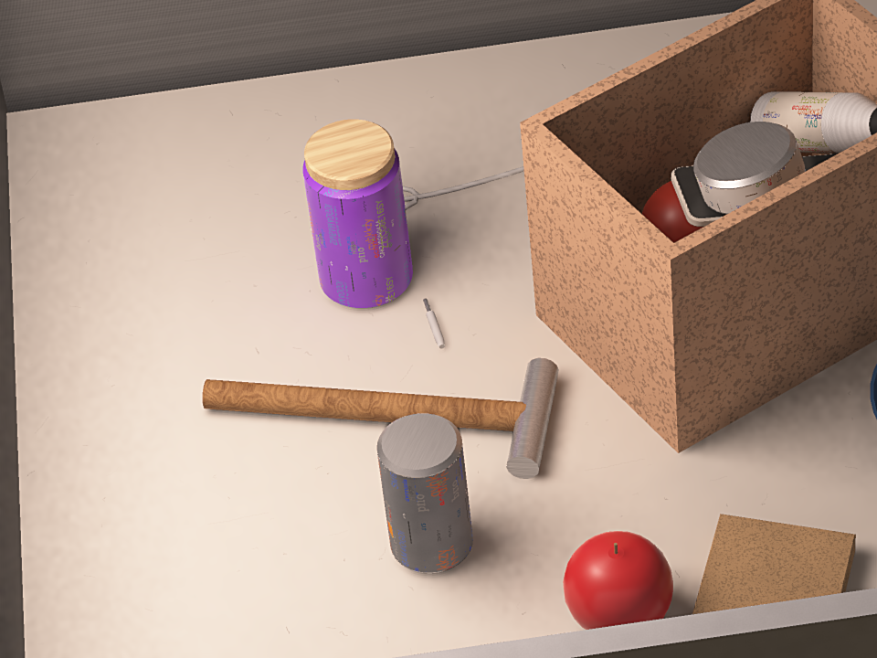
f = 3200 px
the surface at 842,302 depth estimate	8.5 feet.
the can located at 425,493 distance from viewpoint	8.0 feet.
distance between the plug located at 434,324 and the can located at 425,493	0.9 feet.
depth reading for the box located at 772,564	8.1 feet.
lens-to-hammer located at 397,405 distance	8.6 feet.
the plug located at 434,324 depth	8.9 feet.
